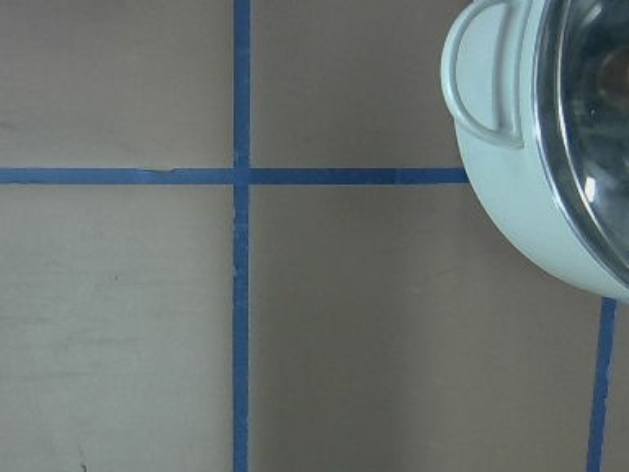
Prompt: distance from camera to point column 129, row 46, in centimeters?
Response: About 44.9 cm.

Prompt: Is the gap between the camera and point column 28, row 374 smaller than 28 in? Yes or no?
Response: Yes.

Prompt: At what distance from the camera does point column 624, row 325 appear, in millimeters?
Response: About 508 mm.

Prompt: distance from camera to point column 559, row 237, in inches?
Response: About 14.6 in.

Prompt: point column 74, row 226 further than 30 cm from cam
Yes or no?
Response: Yes.

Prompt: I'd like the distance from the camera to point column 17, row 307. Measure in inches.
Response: About 18.2 in.

